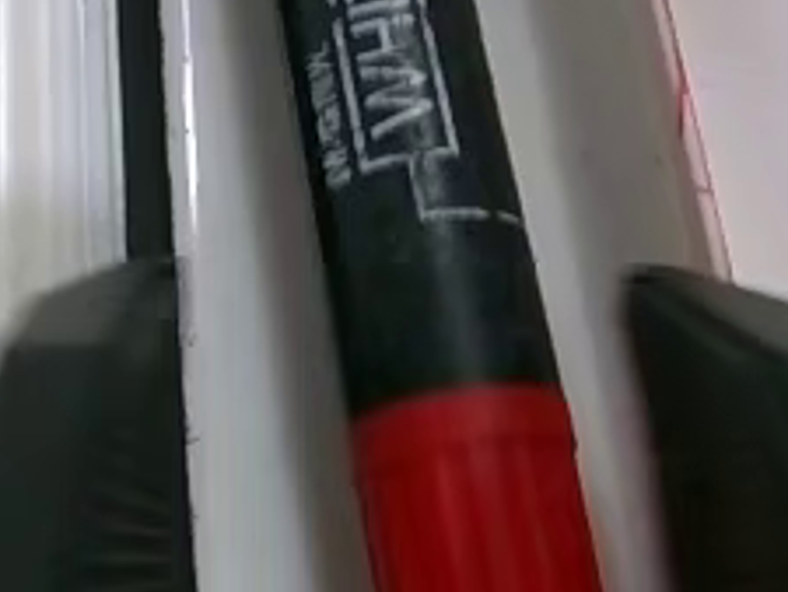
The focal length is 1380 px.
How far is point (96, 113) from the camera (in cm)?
12.2
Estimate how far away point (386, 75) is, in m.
0.105
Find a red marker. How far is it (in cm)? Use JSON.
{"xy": [425, 246], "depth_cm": 9.8}
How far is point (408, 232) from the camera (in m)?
0.099
